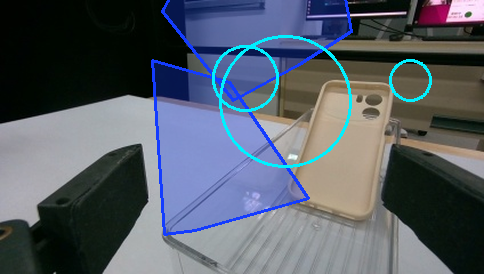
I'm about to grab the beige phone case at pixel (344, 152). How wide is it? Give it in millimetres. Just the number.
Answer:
78
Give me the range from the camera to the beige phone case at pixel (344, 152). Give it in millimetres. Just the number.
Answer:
260
